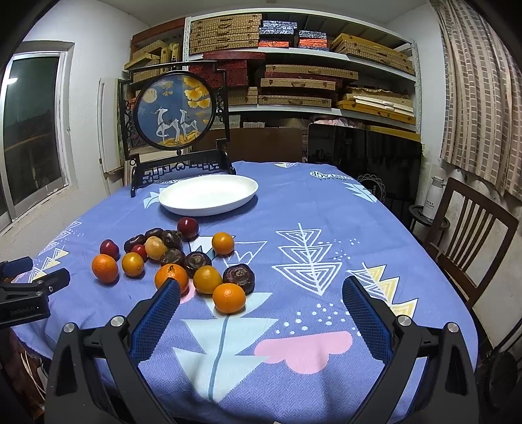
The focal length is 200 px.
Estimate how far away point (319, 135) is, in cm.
124.4
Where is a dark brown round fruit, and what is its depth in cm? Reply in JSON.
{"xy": [240, 274], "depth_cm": 25.0}
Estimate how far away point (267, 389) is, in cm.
12.1
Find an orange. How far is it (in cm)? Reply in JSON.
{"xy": [229, 298], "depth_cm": 20.3}
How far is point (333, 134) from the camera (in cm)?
123.0
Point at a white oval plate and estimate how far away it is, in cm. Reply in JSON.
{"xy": [218, 193], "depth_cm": 55.0}
